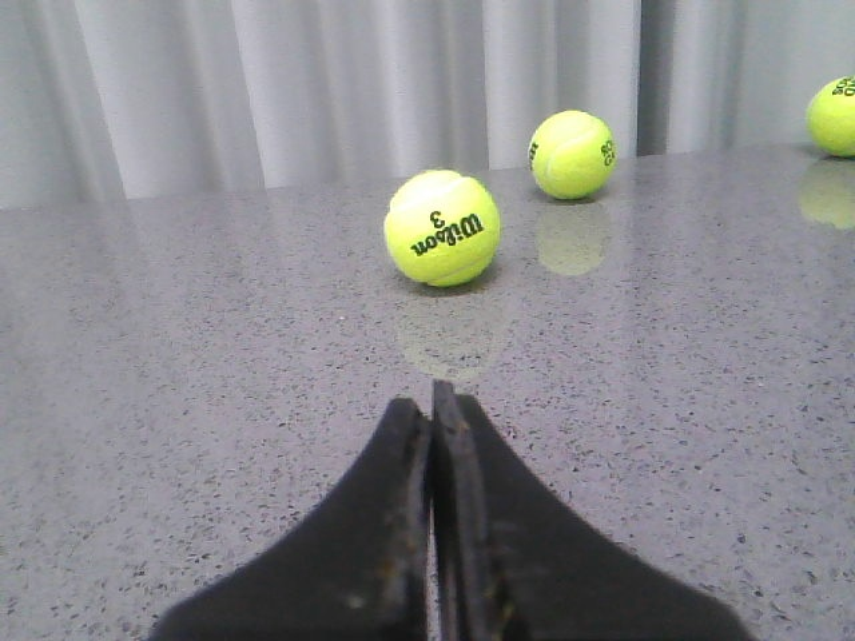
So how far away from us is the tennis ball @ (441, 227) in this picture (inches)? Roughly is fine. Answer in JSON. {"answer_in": 14}
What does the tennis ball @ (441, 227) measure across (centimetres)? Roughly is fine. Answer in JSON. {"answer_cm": 7}
